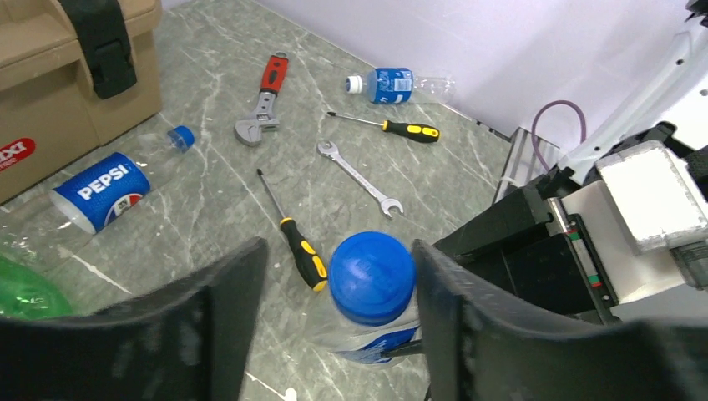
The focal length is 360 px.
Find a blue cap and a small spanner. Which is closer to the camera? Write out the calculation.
Blue cap: pixel (372, 267), depth ~ 11.6 cm
Small spanner: pixel (328, 149), depth ~ 57.1 cm
Compare the depths: 11.6 < 57.1
Answer: blue cap
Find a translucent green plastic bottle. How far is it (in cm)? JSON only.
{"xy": [32, 301], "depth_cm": 31.7}
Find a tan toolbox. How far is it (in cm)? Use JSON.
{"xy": [69, 108], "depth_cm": 39.6}
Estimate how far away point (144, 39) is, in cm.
42.0
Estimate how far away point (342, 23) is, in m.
0.78
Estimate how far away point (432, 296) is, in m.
0.11
